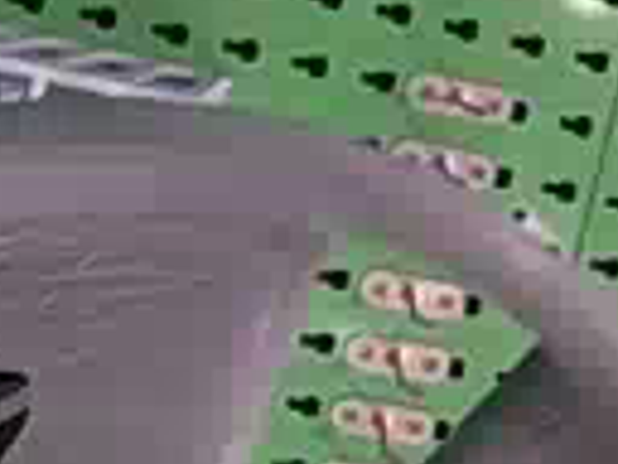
the surface at <354, 302> camera depth:
78cm.
the surface at <543, 171> camera depth:
75cm.
the surface at <185, 302> camera depth:
23cm.
the surface at <263, 263> camera depth:
23cm.
the surface at <485, 258> camera depth:
21cm.
the surface at <576, 437> camera depth:
23cm.
line length the surface at <354, 302> to the surface at <576, 437>:
55cm.
